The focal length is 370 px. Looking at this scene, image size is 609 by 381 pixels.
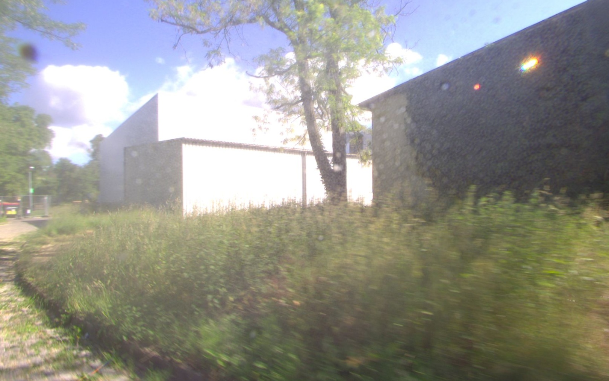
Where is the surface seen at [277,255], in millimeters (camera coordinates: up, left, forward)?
(-739, 320, 4316)

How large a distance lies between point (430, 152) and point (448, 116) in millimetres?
1109

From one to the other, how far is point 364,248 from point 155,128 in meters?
48.8

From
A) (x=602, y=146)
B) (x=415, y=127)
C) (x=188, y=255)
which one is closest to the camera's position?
(x=188, y=255)

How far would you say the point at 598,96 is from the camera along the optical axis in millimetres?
7610

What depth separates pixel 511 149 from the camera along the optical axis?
888 cm

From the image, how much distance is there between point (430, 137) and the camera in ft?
35.8

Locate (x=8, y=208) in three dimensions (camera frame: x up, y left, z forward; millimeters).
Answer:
(-1722, 28533, 35907)

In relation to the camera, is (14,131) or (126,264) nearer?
(126,264)

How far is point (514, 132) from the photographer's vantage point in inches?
340

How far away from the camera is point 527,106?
881cm

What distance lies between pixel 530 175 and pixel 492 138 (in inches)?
55.5

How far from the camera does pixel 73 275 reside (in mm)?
6081

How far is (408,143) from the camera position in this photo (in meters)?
11.6

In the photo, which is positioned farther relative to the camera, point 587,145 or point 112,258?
point 587,145

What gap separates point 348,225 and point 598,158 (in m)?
6.49

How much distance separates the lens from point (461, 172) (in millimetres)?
10005

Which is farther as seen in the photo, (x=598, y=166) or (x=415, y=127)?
(x=415, y=127)

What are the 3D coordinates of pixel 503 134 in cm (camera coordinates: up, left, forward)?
(133, -493, 914)

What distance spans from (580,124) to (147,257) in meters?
9.00

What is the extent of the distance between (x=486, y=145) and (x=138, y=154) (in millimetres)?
24325

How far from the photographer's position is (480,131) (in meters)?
9.44

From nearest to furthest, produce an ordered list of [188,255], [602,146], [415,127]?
1. [188,255]
2. [602,146]
3. [415,127]
